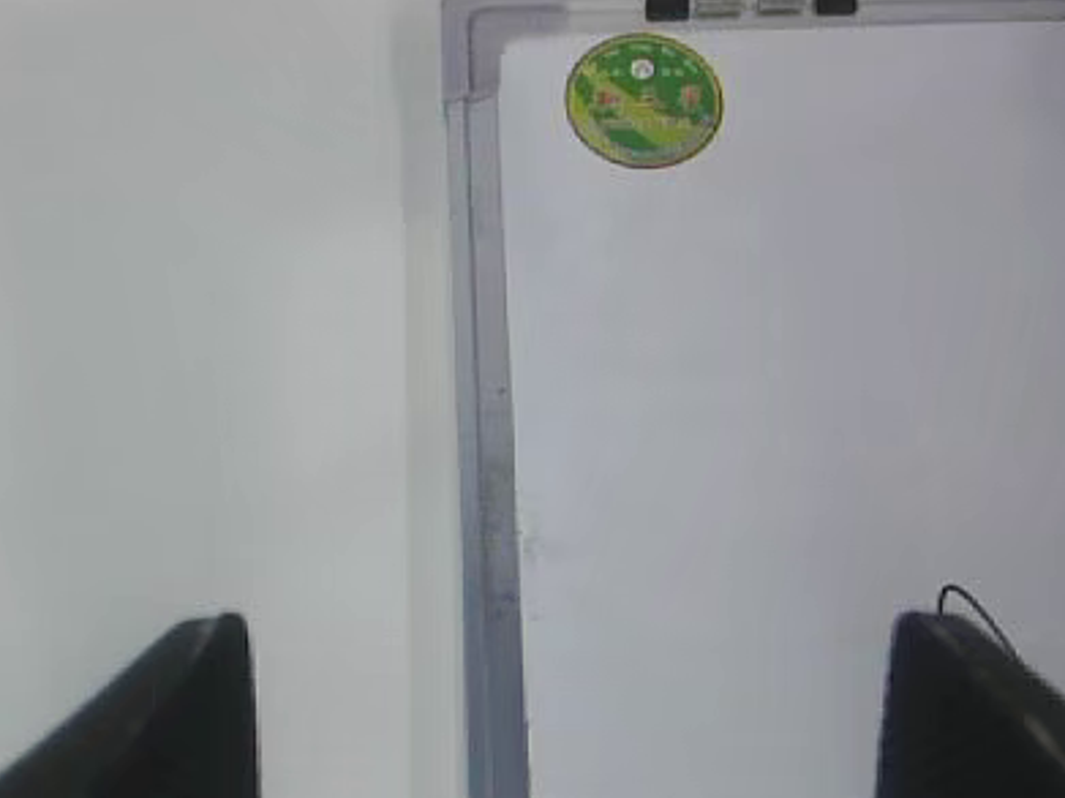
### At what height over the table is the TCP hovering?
27.0cm.

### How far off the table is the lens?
39.4cm.

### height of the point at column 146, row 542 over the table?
0.0cm.

